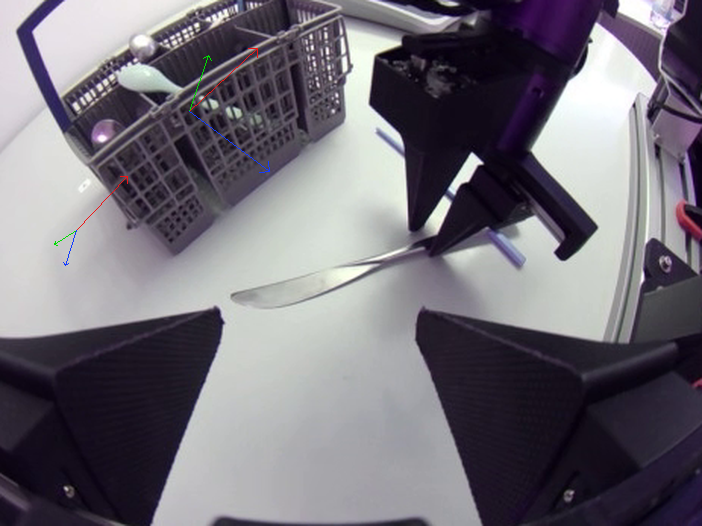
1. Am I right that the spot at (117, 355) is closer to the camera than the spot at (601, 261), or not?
Yep.
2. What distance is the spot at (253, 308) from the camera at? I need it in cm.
Roughly 23.1 cm.
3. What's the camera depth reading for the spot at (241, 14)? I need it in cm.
Roughly 22.1 cm.
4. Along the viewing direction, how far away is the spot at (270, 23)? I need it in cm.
Roughly 24.6 cm.
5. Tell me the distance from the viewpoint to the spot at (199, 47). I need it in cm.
Roughly 21.4 cm.
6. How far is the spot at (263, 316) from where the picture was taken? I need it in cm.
Roughly 22.8 cm.
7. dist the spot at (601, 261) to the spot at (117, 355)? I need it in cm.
Roughly 31.3 cm.
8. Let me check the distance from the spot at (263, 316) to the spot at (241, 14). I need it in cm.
Roughly 24.6 cm.
